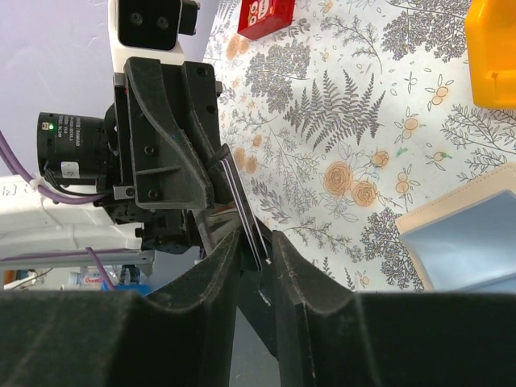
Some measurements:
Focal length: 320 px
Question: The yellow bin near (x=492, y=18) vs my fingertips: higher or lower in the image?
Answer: higher

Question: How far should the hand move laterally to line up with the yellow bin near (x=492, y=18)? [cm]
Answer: 14.7 cm right

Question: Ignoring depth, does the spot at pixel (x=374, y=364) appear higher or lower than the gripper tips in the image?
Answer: lower

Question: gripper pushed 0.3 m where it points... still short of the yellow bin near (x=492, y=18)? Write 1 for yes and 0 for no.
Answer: 0

